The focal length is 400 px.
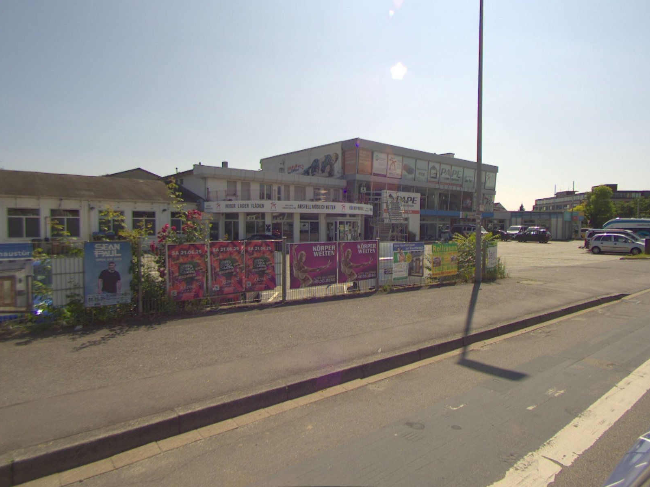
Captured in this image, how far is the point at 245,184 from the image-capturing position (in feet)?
121

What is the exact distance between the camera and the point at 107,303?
5605 mm

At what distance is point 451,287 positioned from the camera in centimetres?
986

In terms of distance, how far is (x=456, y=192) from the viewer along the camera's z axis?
58754 mm

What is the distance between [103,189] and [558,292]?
107ft

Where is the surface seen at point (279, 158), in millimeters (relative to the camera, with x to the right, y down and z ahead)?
(-5944, -10907, 53247)

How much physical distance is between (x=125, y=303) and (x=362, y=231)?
33164mm

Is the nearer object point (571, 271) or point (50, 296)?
point (50, 296)

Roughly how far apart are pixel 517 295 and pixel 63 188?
32.2m

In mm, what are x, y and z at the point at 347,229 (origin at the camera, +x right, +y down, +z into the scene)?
(1790, -1105, 32165)

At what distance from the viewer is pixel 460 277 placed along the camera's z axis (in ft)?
37.7

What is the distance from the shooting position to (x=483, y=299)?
28.1 ft

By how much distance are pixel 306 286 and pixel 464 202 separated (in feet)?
174

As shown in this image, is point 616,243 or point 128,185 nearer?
point 616,243

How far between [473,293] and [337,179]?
113ft

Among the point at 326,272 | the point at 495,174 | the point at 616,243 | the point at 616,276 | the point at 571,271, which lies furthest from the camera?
the point at 495,174

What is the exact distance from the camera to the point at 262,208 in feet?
101

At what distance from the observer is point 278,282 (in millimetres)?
7431

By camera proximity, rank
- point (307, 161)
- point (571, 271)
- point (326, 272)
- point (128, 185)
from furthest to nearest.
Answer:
point (307, 161)
point (128, 185)
point (571, 271)
point (326, 272)

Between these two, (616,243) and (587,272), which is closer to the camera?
(587,272)

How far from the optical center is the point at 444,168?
5252 centimetres

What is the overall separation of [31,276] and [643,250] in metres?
37.8

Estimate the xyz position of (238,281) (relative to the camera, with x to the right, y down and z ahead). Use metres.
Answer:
(-1.46, 0.62, 6.85)
